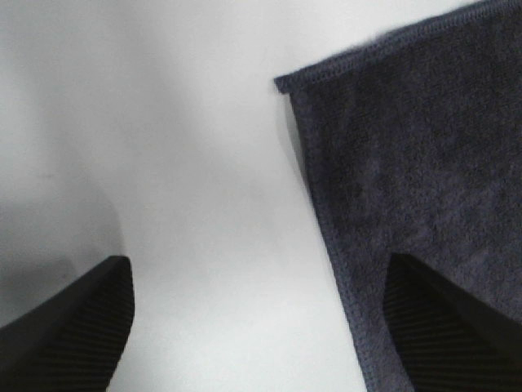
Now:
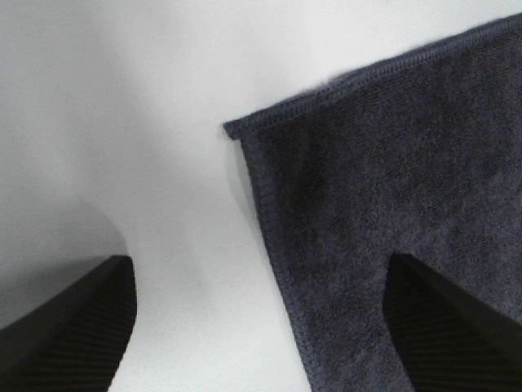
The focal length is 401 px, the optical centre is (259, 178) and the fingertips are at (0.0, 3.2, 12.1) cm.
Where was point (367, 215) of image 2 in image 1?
[411, 173]
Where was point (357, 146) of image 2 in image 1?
[403, 104]
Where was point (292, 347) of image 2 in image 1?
[335, 296]
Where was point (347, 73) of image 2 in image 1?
[394, 30]
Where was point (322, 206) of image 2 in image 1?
[367, 162]
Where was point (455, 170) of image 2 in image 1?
[503, 131]
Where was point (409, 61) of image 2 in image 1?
[457, 18]
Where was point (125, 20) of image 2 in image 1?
out of view
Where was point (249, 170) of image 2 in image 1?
[298, 123]
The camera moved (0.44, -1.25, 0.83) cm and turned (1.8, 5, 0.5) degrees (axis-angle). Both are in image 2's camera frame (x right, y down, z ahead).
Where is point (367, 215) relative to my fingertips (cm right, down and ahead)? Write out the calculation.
In image 1: (411, 173)
Lens distortion: small
Without the rotation = (411, 173) rotated by (-1.8, -5, -0.5) degrees = (372, 184)
Shift in y = 184 − 215 = -31 px
Pixels from centre = 184 − 178 = 6 px
Depth = (focal length × move down − pixels from centre × move ahead) ÷ shift = (401 × (-1.25) − 6 × 0.83) ÷ (-31) = (-501.25 − 4.98) ÷ (-31) = -506.23 ÷ (-31) = 16.3 cm
Right of the camera = (x − centre x) × depth ÷ focal length = (367 − 259) × 16.3 ÷ 401 = 4.4 cm
Down from the camera = (y − centre y) × depth ÷ focal length = (215 − 178) × 16.3 ÷ 401 = 1.5 cm
From the fingertips = (right, down, depth) − fingertips = (4.4, 1.5, 16.3) − (0.0, 3.2, 12.1) = (4.4, -1.7, 4.2) cm
Would the fingertips close on that exact spot? no
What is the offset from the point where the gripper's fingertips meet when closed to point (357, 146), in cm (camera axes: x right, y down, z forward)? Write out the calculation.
In image 1: (403, 104)
Lens distortion: small
Without the rotation = (403, 104) rotated by (-1.8, -5, -0.5) degrees = (363, 118)
Shift in y = 118 − 146 = -28 px
Pixels from centre = 118 − 178 = -60 px
Depth = (focal length × move down − pixels from centre × move ahead) ÷ shift = (401 × (-1.25) − (-60) × 0.83) ÷ (-28) = (-501.25 − (-49.8)) ÷ (-28) = -451.45 ÷ (-28) = 16.1 cm
Right of the camera = (x − centre x) × depth ÷ focal length = (357 − 259) × 16.1 ÷ 401 = 3.9 cm
Down from the camera = (y − centre y) × depth ÷ focal length = (146 − 178) × 16.1 ÷ 401 = -1.3 cm
From the fingertips = (right, down, depth) − fingertips = (3.9, -1.3, 16.1) − (0.0, 3.2, 12.1) = (3.9, -4.5, 4.0) cm
Would the fingertips close on that exact spot? no
